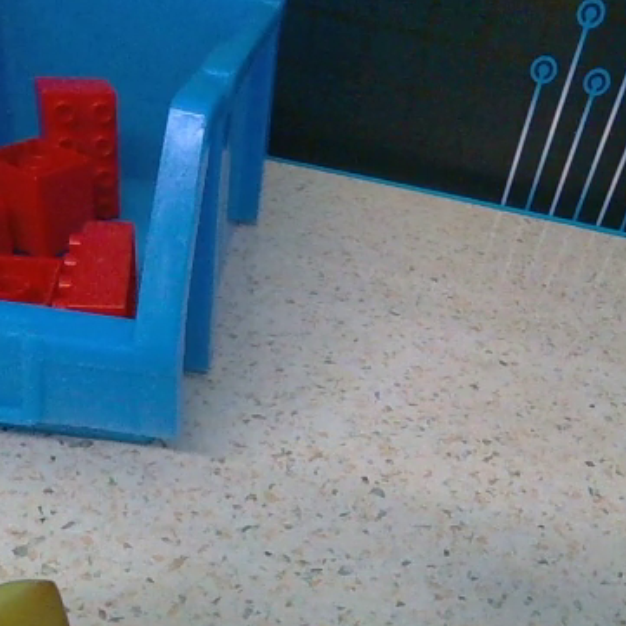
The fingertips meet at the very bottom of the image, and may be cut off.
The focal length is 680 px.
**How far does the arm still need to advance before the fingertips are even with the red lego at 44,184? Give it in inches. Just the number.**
8.5

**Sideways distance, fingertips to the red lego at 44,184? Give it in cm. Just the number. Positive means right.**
-14.7

